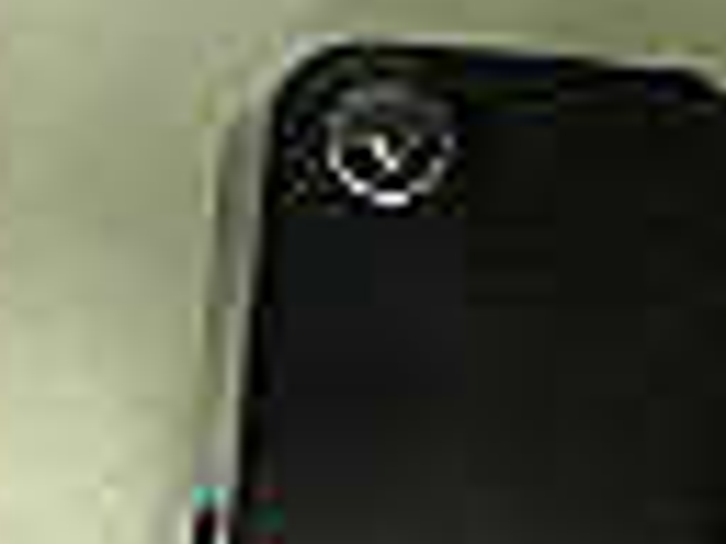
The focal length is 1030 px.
- What's the extra depth of the surface at column 232, row 119 beyond the surface at column 277, row 255? Round it. Answer in a sentence.
- Subtracting the depth of the surface at column 277, row 255 from that of the surface at column 232, row 119 gives 31 centimeters.
- What's the extra depth of the surface at column 107, row 85 beyond the surface at column 663, row 527? Round it. Answer in a sentence.
- Subtracting the depth of the surface at column 663, row 527 from that of the surface at column 107, row 85 gives 34 centimeters.
- What's the extra depth of the surface at column 402, row 28 beyond the surface at column 402, row 198? Round it. Answer in a sentence.
- Subtracting the depth of the surface at column 402, row 198 from that of the surface at column 402, row 28 gives 32 centimeters.
